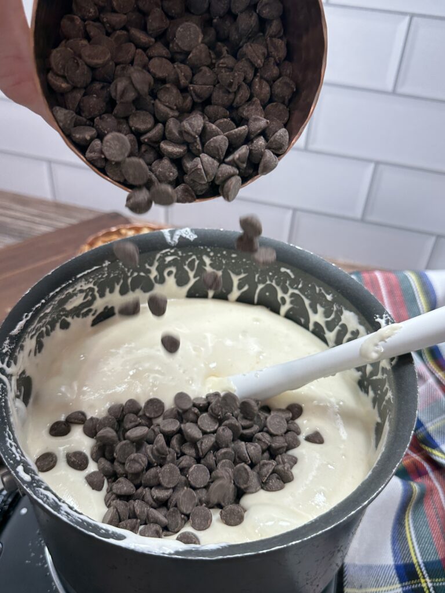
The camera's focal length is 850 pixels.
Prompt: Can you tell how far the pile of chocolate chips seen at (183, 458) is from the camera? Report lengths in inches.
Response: Approx. 15.5 inches

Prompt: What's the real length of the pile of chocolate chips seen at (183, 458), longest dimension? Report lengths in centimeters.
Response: Approx. 13.0 centimeters

